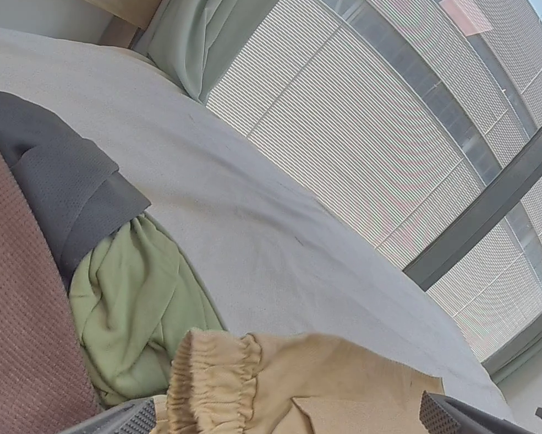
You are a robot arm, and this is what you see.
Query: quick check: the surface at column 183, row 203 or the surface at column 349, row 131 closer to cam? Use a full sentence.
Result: Weighing the surface at column 183, row 203 against the surface at column 349, row 131 for camera distance, the nearer is the surface at column 183, row 203.
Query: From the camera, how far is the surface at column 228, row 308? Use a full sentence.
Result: The surface at column 228, row 308 sits 226 millimeters from the camera.
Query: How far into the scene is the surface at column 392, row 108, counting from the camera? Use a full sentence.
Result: The surface at column 392, row 108 appears at a camera distance of 1109 millimeters.
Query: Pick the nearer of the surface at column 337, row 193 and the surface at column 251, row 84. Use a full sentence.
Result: Of the surface at column 337, row 193 and the surface at column 251, row 84, the one in front from the camera's view is the surface at column 251, row 84.
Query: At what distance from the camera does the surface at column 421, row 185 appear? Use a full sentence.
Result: By my estimate, the surface at column 421, row 185 is 1240 millimeters from the camera.
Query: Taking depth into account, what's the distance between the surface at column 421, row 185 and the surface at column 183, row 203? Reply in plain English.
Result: Straight-line distance, the surface at column 421, row 185 to the surface at column 183, row 203: 1234 millimeters.
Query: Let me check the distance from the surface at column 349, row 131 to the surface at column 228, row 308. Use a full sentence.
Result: The distance from the surface at column 349, row 131 to the surface at column 228, row 308 is 1068 millimeters.
